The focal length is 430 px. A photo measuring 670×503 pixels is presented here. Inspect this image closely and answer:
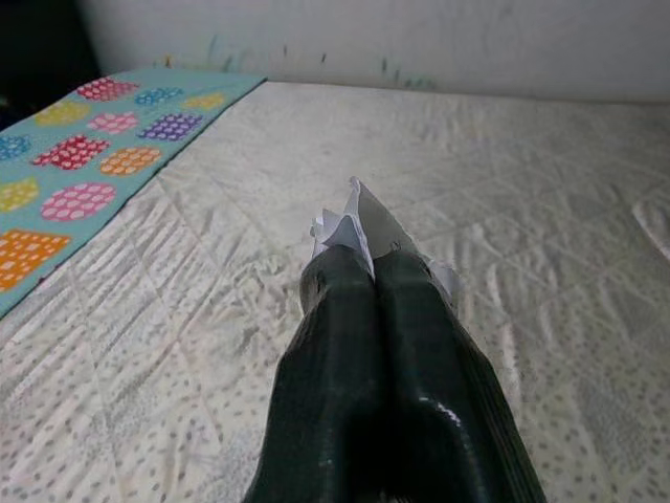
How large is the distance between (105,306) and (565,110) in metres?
1.103

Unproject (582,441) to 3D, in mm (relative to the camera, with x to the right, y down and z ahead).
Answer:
(250, 194, 432)

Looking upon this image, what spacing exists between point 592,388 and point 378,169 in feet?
1.759

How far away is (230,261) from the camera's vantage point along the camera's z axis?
65.5cm

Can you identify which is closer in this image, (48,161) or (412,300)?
(412,300)

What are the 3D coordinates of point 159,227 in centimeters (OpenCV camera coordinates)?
(-29.9, -3.7, 72.7)

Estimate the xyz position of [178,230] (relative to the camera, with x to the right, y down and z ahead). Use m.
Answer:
(-0.265, -0.033, 0.722)

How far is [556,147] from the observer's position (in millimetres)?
920

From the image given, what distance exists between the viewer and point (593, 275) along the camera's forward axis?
618mm

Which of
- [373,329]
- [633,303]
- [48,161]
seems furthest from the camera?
[48,161]

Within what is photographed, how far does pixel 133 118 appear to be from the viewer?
3.490 ft

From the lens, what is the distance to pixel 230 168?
2.888 ft

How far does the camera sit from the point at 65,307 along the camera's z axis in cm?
59.0

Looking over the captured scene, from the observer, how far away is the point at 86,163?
2.968 feet

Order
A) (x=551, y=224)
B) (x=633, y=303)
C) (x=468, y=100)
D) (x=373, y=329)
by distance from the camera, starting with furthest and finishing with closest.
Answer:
(x=468, y=100), (x=551, y=224), (x=633, y=303), (x=373, y=329)

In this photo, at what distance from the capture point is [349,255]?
8.7 cm

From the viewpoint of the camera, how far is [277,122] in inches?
41.23

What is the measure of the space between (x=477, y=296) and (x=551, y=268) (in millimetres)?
135

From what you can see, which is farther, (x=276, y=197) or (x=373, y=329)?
(x=276, y=197)

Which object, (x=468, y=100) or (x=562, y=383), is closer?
(x=562, y=383)

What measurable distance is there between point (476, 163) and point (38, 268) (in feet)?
2.631

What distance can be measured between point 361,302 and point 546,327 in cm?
55.1

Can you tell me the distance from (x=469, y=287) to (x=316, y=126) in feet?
1.946
